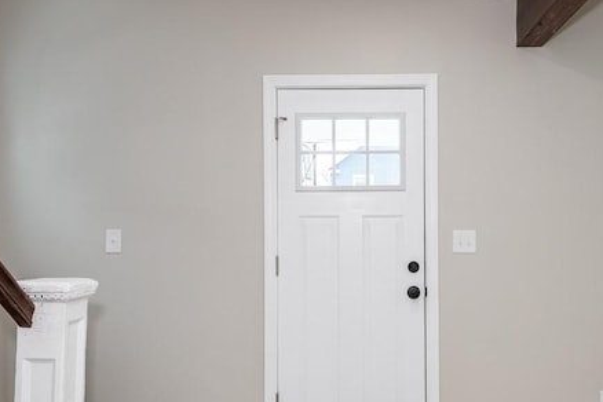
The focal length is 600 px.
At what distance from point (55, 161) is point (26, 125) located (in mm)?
234

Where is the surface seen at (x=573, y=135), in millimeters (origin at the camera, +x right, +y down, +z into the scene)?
(1398, -337, 2986)

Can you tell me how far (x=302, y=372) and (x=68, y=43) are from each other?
6.83 ft

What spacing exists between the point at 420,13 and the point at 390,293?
1.46 m

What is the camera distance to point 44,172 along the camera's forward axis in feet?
10.4

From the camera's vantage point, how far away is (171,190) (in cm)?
313

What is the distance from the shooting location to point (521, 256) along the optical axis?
9.77 feet

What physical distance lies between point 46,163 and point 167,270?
2.74ft

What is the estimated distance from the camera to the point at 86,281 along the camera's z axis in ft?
6.47

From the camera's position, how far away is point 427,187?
10.0ft

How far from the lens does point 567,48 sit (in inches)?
118

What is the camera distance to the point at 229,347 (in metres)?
3.07

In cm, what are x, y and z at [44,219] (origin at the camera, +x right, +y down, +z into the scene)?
(-131, 10, 316)

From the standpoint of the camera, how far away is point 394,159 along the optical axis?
3106mm

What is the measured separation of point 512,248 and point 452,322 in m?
0.49

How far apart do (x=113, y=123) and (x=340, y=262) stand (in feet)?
4.50

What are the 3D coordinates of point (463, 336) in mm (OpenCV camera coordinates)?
(830, 696, 2985)

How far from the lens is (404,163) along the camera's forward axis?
3090 mm
